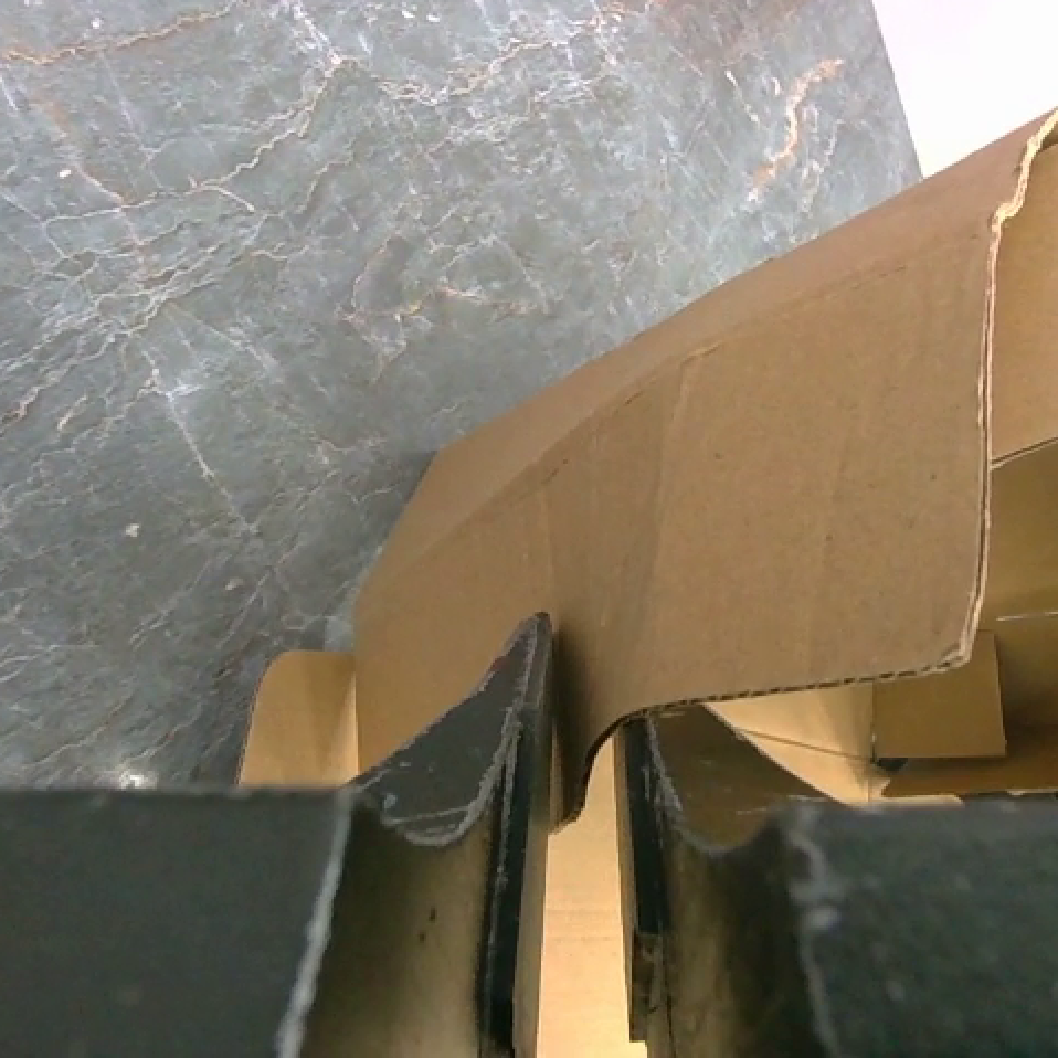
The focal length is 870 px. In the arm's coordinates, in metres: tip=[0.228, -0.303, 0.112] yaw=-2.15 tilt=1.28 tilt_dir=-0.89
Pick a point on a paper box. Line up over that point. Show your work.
Paper box: pixel (897, 462)
Spot straight below the gripper: (307, 678)
Gap right in the picture: about -0.011 m, after correcting for the viewing angle (in raw pixels, the point is right of the landing spot)
Gap up in the picture: about 0.013 m
Picture right, in the arm's axes = (cos(yaw), sin(yaw)) = (cos(-2.15), sin(-2.15)) = (-0.547, -0.837)
Picture up, in the arm's axes = (-sin(yaw), cos(yaw)) = (0.837, -0.547)
Move = gap right * picture right + gap up * picture up = -0.011 * (-0.547, -0.837) + 0.013 * (0.837, -0.547) = (0.017, 0.002) m
Target = tip + move = (0.228, -0.303) + (0.017, 0.002) = (0.245, -0.301) m
Distance to move = sqrt(0.017^2 + 0.002^2) = 0.017 m
Lined up to begin with (within 0.02 m)? 0.017 < 0.02, so yes
